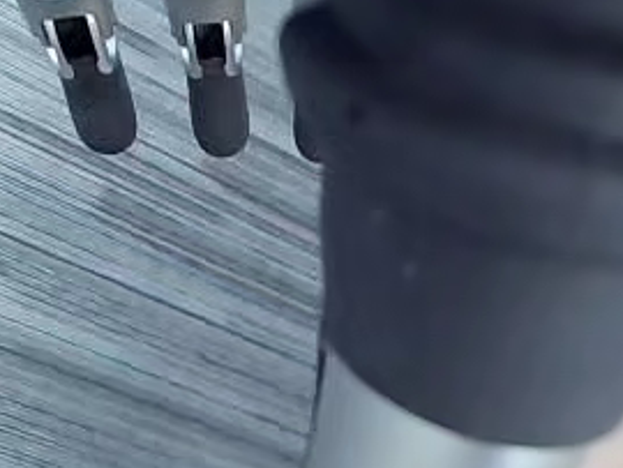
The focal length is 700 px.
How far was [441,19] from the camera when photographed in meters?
0.05

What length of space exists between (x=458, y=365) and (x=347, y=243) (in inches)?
0.59

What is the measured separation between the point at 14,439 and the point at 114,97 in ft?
1.59

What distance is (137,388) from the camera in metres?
0.60

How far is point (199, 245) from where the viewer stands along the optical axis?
65.6 centimetres

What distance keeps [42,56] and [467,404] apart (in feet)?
2.13

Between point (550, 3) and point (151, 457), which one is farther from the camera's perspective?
point (151, 457)

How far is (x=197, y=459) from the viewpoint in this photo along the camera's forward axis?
1.979ft

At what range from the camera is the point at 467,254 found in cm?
5.4

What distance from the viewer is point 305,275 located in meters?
0.70

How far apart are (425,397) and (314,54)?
3.4cm

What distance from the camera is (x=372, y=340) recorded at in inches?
2.65

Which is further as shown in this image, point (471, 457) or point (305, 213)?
point (305, 213)

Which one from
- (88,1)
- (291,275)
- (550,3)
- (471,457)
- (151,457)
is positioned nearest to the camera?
(550,3)

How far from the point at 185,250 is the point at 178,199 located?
1.93 inches

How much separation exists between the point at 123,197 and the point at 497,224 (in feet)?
2.01

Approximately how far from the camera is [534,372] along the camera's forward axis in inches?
2.37

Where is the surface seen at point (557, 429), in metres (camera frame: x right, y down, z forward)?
(0.024, 0.019, 0.067)

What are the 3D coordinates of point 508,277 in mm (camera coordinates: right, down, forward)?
(15, 3, 54)

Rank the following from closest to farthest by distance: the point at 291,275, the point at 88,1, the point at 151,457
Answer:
the point at 88,1 < the point at 151,457 < the point at 291,275

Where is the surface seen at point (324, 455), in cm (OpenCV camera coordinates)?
(0.2, 2.6, 8.3)

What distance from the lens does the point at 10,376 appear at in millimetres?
557
